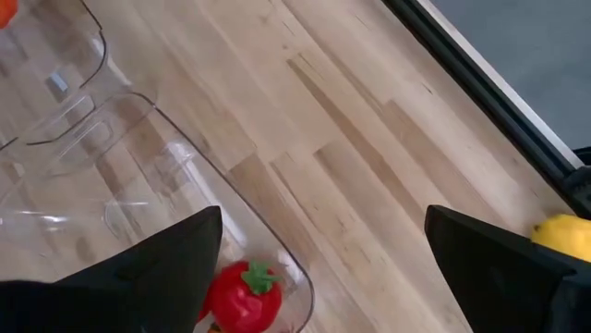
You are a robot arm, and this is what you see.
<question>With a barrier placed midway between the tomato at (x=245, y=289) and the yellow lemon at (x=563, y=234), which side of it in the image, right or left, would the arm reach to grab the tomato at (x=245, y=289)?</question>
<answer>left</answer>
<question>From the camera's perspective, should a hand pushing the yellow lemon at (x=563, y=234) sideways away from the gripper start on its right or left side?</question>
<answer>left</answer>
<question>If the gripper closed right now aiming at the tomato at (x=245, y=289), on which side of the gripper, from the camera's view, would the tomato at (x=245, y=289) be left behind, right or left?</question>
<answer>left</answer>
